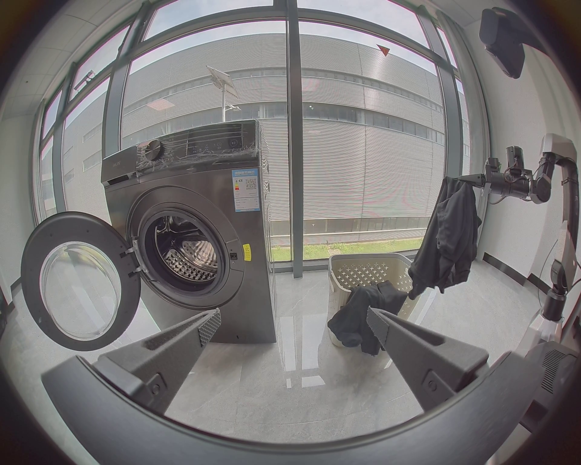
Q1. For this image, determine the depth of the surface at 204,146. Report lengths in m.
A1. 0.34 m

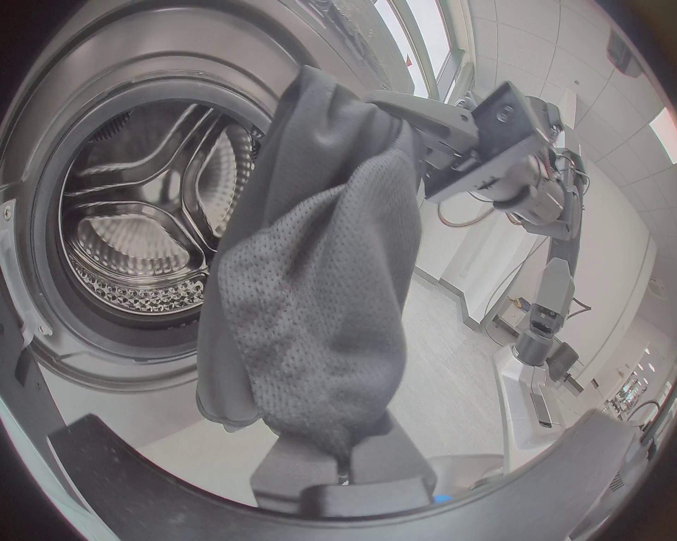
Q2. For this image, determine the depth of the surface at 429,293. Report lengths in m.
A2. 1.90 m

